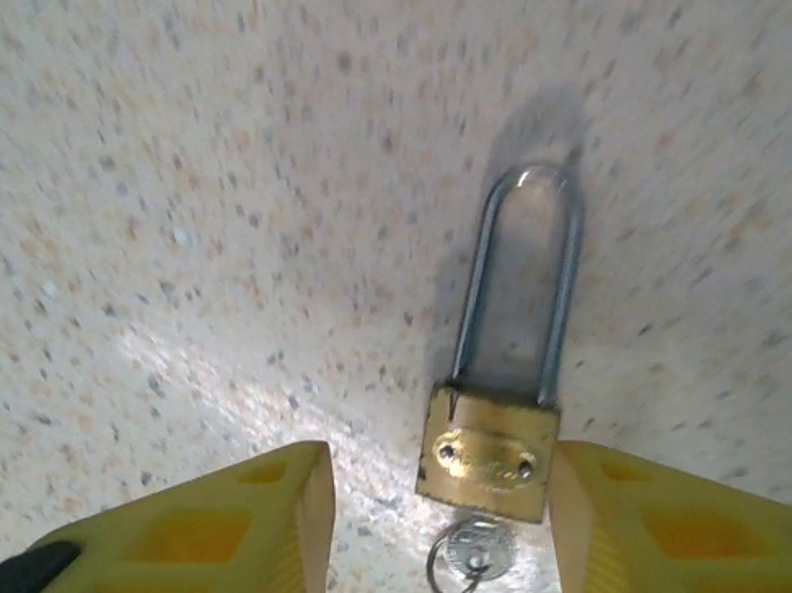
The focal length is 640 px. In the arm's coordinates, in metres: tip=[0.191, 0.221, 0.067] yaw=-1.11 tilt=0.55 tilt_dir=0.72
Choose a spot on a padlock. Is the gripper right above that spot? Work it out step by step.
Padlock: at (491, 452)
Where the gripper would land: (476, 408)
Gap right in the image ≈ 0.003 m
Gap up in the image ≈ -0.009 m
Image right, in the arm's axes = (cos(yaw), sin(yaw)) = (cos(-1.11), sin(-1.11)) = (0.445, -0.896)
Image up, in the arm's axes = (-sin(yaw), cos(yaw)) = (0.896, 0.445)
Move = gap right · image right + gap up · image up = 0.003 · (0.445, -0.896) + (-0.009) · (0.896, 0.445) = (-0.007, -0.007) m
New position = tip + move = (0.191, 0.221) + (-0.007, -0.007) = (0.184, 0.214) m
Length of the move = √((-0.007)² + (-0.007)²) = 0.010 m
Lined up (within 0.02 m)? 0.010 < 0.02, so yes
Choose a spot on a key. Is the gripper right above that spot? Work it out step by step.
Key: at (471, 557)
Where the gripper would land: (476, 408)
Gap right in the image ≈ -0.003 m
Gap up in the image ≈ -0.037 m
Image right, in the arm's axes = (cos(yaw), sin(yaw)) = (cos(-1.11), sin(-1.11)) = (0.445, -0.896)
Image up, in the arm's axes = (-sin(yaw), cos(yaw)) = (0.896, 0.445)
Move = gap right · image right + gap up · image up = -0.003 · (0.445, -0.896) + (-0.037) · (0.896, 0.445) = (-0.034, -0.014) m
New position = tip + move = (0.191, 0.221) + (-0.034, -0.014) = (0.157, 0.207) m
Length of the move = √((-0.034)² + (-0.014)²) = 0.037 m
Lined up (within 0.02 m)? 0.037 ≥ 0.02, so no
